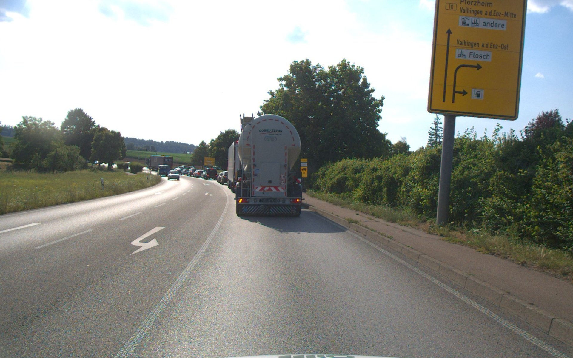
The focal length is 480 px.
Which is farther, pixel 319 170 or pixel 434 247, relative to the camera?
pixel 319 170

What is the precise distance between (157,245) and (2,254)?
2.84m

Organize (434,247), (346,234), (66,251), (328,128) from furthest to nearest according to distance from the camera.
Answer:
(328,128)
(346,234)
(434,247)
(66,251)

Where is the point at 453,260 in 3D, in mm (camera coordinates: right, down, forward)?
(2756, 1368, 8200)

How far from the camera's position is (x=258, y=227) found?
47.7ft

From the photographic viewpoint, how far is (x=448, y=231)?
37.6ft

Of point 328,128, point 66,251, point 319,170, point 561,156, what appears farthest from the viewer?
point 328,128

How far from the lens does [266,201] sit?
59.3ft

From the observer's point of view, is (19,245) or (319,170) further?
(319,170)

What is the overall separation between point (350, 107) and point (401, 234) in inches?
1400

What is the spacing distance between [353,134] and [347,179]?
15.2 metres

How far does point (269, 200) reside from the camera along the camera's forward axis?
59.0 feet

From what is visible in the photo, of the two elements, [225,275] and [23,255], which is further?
[23,255]

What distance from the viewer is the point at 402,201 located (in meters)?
18.8

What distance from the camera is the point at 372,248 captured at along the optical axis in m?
10.5

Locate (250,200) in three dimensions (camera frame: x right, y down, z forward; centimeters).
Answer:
(-151, 88, 1794)

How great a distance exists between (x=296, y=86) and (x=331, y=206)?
27.8 meters

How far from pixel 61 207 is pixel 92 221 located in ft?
19.1

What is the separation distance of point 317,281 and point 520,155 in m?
6.12

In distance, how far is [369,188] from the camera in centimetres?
2322

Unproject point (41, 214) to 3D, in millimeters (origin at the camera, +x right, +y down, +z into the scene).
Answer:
(-8326, 1239, 16100)

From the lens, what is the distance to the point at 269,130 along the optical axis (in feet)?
60.0

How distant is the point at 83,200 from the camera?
81.1 ft
